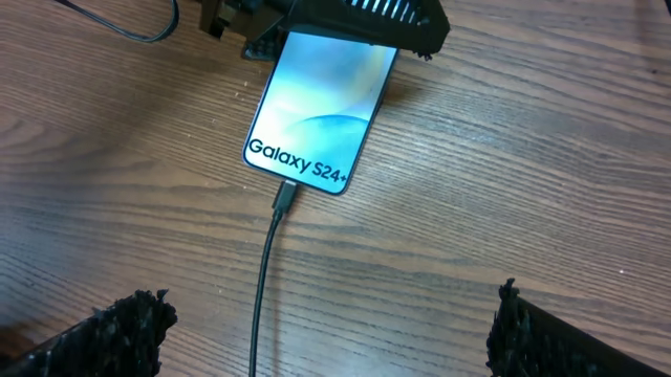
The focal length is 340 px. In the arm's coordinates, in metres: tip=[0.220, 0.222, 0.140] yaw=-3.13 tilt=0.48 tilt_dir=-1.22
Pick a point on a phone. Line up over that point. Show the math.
Phone: pixel (327, 82)
Going straight down, the gripper lands at: (368, 240)
Gap right in the picture ~ -0.030 m
Gap up in the picture ~ 0.112 m
Picture right, in the arm's axes = (cos(yaw), sin(yaw)) = (cos(-3.13), sin(-3.13)) = (-1.000, -0.012)
Picture up, in the arm's axes = (-sin(yaw), cos(yaw)) = (0.012, -1.000)
Move = gap right * picture right + gap up * picture up = -0.030 * (-1.000, -0.012) + 0.112 * (0.012, -1.000) = (0.031, -0.112) m
Target = tip + move = (0.220, 0.222) + (0.031, -0.112) = (0.251, 0.110) m
Distance to move = sqrt(0.031**2 + (-0.112)**2) = 0.116 m
Lined up already (within 0.02 m)? 0.116 >= 0.02, so no
